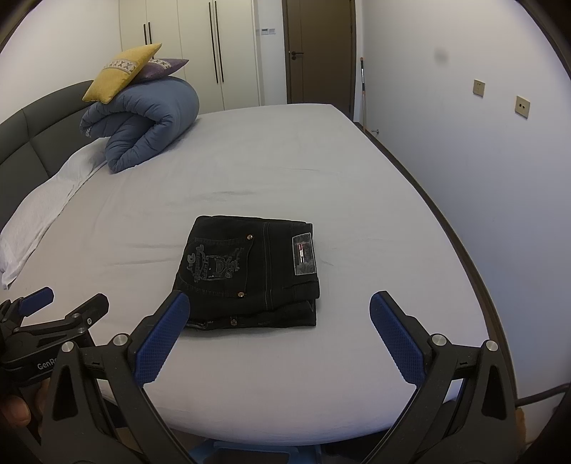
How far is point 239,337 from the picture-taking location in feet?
1.01

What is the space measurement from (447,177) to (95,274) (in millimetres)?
2162

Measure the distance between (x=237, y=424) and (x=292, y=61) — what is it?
339.6cm

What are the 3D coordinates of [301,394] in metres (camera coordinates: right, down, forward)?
(0.025, 0.204, 0.245)

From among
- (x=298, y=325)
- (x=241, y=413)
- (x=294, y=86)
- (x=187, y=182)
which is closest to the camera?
(x=241, y=413)

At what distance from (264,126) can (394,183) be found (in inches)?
28.09

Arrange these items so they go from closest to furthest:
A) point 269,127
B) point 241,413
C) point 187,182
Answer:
point 241,413, point 187,182, point 269,127

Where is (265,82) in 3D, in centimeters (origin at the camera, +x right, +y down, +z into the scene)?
(-23.6, -218.5, 246.7)

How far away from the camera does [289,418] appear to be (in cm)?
22.1

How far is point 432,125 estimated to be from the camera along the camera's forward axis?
1408 millimetres

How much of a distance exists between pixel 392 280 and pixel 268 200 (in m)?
0.35

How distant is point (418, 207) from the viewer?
48.5 cm

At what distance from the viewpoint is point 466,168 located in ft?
3.77

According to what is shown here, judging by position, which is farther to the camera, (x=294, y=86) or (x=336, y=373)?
(x=294, y=86)

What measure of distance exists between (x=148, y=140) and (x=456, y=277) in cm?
122.1

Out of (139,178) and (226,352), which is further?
(139,178)

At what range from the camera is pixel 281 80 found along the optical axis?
247.6cm

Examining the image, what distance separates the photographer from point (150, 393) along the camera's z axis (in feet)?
0.75

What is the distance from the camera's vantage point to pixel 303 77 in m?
2.47

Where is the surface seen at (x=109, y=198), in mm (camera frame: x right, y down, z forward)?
(-656, -163, 637)

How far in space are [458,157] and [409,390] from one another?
1761 mm

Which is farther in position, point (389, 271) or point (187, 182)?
point (187, 182)

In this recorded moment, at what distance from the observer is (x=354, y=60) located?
225.8 cm
